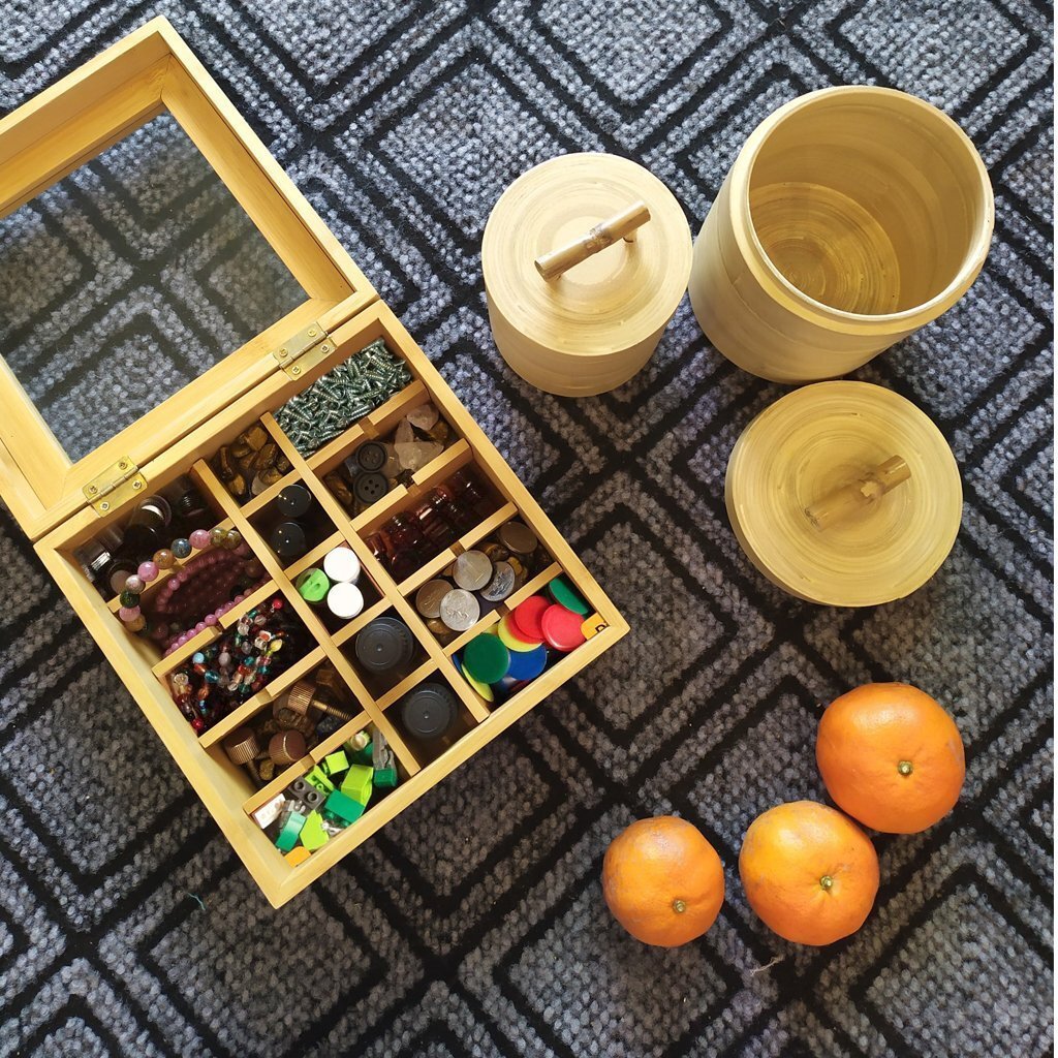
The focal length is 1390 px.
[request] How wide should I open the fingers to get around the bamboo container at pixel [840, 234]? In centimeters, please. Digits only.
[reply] 13.1
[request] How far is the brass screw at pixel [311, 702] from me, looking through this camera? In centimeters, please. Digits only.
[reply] 69.6
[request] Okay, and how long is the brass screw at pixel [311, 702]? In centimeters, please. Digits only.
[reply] 3.4
